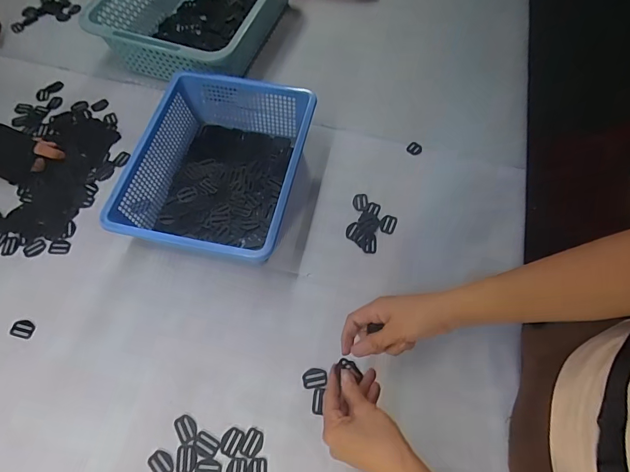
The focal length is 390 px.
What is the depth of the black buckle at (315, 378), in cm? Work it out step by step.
Edges: (301, 378), (327, 378)
True size ~ 3.4 cm
Apparent size = 327 - 301 = 26 px
Depth = focal length * true size / apparent size = 390 * 3.4 / 26 = 51.0 cm
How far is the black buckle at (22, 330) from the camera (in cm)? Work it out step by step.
Edges: (9, 329), (35, 329)
True size ~ 3.6 cm
Apparent size = 35 - 9 = 26 px
Depth = focal length * true size / apparent size = 390 * 3.6 / 26 = 54.0 cm
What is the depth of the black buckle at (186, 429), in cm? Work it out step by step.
Edges: (181, 415), (191, 441)
True size ~ 3.5 cm
Apparent size = sqrt((191 - 181)**2 + (441 - 415)**2) = 28 px
Depth = focal length * true size / apparent size = 390 * 3.5 / 28 = 48.8 cm
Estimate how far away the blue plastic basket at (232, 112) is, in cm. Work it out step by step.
Edges: (231, 76), (181, 248)
True size ~ 28.3 cm
Apparent size = sqrt((231 - 181)**2 + (248 - 76)**2) = 179 px
Depth = focal length * true size / apparent size = 390 * 28.3 / 179 = 61.7 cm
